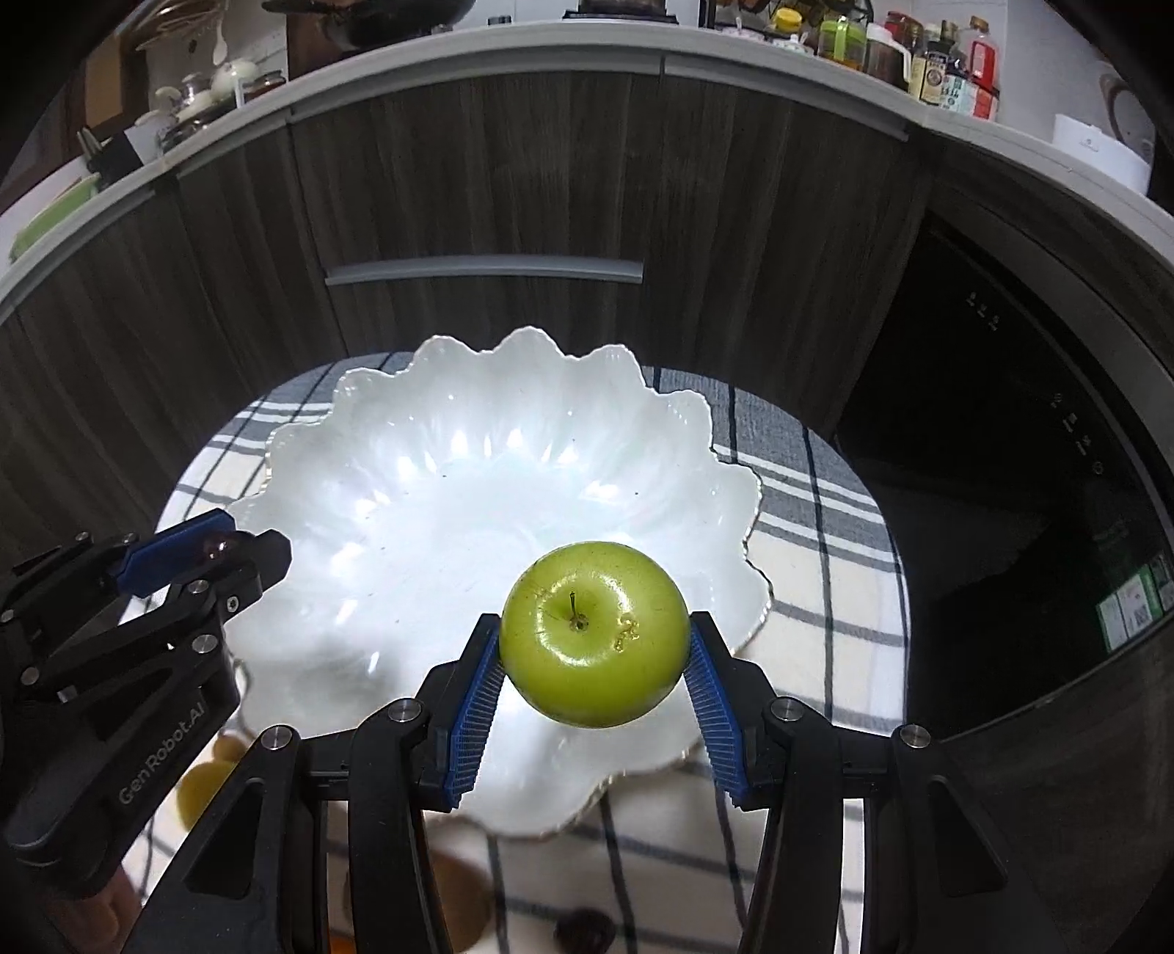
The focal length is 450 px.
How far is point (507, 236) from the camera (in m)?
0.611
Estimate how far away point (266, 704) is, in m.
0.147
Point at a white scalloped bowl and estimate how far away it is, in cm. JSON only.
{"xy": [442, 475], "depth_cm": 28.9}
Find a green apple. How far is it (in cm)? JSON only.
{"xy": [593, 624], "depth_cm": 10.0}
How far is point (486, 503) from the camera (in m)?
0.279
